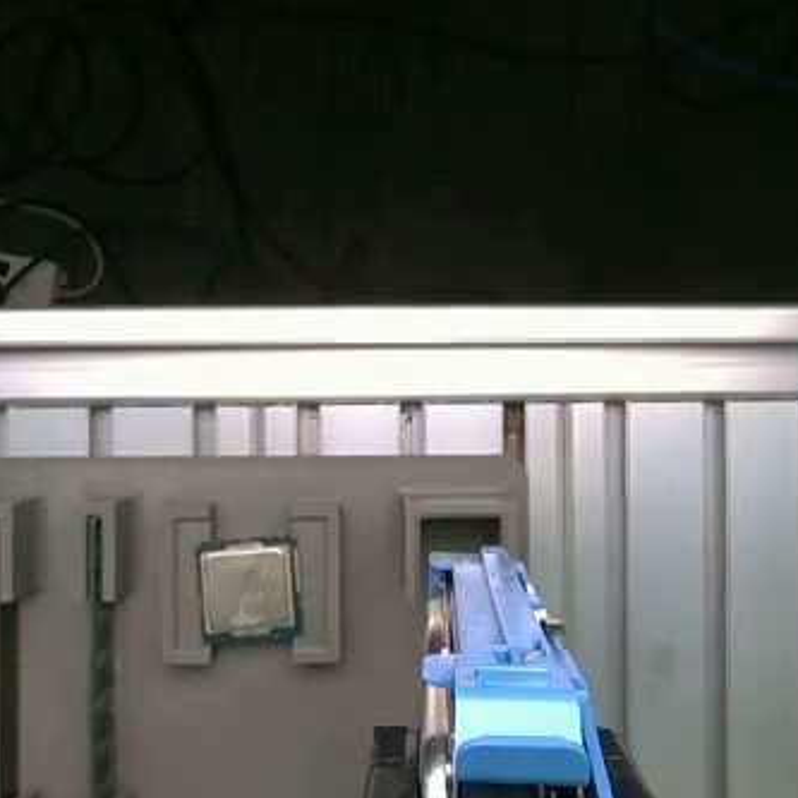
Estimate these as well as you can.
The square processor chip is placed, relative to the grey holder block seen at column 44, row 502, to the right in this shot.
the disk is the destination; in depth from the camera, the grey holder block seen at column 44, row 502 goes closer
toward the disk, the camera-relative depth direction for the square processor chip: closer
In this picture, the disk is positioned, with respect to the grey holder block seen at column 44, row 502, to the right.
